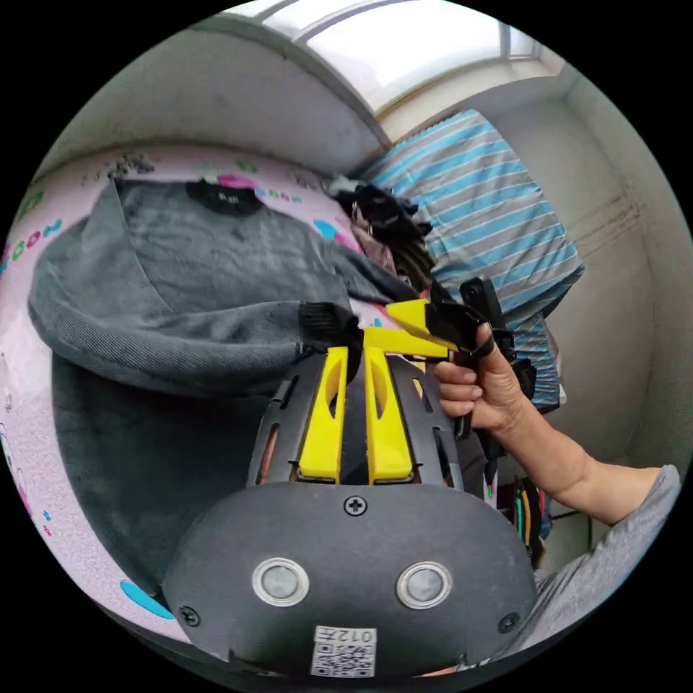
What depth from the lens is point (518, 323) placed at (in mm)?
1153

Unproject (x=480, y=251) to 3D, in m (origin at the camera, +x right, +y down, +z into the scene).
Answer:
(0.789, -0.610, 0.983)

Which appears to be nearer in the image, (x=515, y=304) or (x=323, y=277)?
(x=323, y=277)

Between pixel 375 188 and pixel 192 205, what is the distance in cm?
75.9

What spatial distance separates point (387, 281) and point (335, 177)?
79.5cm

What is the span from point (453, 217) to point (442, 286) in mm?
443

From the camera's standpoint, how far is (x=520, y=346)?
1.24 metres

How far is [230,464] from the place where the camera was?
23.3cm

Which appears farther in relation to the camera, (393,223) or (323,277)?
(393,223)

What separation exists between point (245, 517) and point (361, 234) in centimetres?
95.7

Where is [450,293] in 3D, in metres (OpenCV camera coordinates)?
(0.654, -0.386, 1.192)

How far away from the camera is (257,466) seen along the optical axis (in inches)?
2.41

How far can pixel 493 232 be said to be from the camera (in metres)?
0.90

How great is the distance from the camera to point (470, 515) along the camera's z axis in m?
0.04

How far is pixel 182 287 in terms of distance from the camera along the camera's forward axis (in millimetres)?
265

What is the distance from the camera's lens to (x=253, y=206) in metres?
0.44

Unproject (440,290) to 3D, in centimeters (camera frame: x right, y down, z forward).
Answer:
(56.5, -38.6, 114.9)

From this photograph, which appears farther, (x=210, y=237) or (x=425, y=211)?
(x=425, y=211)

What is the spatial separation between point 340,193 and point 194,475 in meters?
1.21

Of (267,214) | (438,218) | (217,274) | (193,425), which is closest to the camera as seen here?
(193,425)

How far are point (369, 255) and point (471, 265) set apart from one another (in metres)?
0.71

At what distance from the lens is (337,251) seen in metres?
0.65

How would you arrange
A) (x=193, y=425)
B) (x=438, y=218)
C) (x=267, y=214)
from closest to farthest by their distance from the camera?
(x=193, y=425), (x=267, y=214), (x=438, y=218)
